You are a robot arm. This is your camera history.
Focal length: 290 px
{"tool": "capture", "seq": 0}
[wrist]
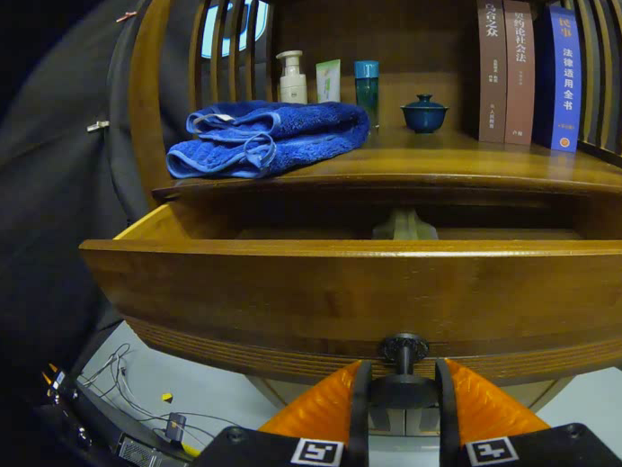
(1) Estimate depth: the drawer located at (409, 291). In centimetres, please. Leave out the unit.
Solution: 12.1
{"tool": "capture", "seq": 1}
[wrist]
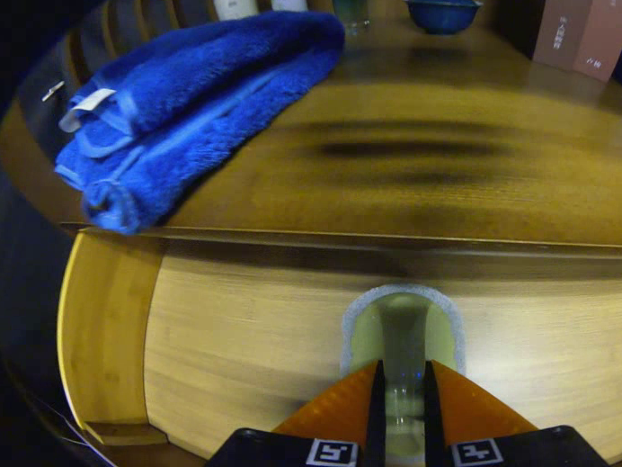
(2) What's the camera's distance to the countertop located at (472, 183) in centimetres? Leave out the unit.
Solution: 9.4
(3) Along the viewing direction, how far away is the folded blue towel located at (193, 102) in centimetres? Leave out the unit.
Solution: 11.9
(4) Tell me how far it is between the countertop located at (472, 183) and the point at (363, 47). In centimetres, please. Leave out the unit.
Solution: 17.9
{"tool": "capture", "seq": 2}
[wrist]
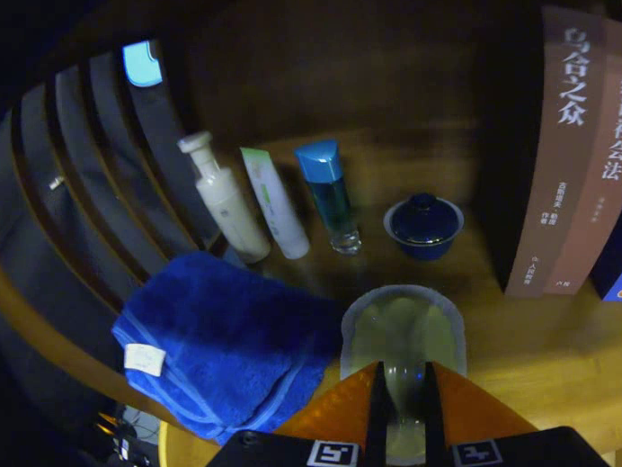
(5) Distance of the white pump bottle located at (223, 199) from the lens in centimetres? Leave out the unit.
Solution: 30.3
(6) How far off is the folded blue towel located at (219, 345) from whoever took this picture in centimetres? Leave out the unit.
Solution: 19.6
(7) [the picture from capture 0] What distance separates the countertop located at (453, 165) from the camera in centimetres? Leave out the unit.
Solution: 21.3
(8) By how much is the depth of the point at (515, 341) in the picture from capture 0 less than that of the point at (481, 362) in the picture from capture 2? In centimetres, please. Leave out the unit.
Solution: 5.8
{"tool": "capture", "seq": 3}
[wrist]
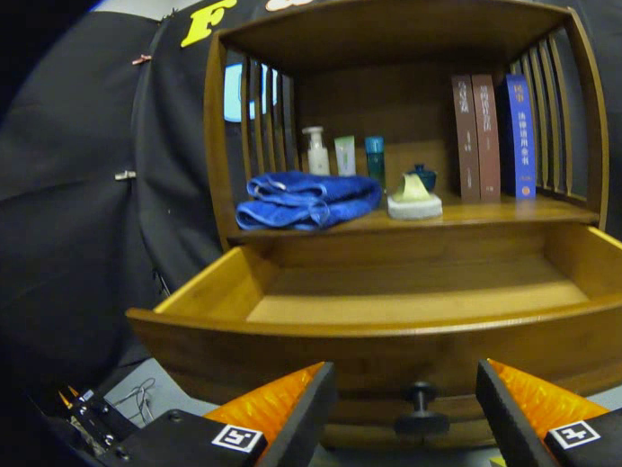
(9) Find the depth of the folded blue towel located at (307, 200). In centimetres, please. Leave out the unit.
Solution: 40.6
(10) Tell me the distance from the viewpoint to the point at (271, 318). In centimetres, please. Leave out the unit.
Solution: 39.6
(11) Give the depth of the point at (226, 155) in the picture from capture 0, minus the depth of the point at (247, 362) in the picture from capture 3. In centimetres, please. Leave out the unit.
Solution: 5.8
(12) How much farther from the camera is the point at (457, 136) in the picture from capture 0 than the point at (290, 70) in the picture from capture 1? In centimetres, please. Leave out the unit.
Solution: 21.7
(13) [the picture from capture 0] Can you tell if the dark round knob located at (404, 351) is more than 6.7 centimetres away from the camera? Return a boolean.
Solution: true
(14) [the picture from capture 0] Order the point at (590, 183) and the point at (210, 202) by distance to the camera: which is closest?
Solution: point at (590, 183)
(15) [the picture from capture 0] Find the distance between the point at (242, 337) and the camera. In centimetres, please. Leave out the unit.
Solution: 16.8
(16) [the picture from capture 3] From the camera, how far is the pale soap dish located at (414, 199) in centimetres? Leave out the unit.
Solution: 35.8
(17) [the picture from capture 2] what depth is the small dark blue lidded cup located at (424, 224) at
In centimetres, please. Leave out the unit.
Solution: 24.5
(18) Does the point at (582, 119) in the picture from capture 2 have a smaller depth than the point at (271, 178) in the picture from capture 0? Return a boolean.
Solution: true
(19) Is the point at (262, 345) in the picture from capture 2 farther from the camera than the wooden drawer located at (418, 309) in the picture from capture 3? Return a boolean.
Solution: false
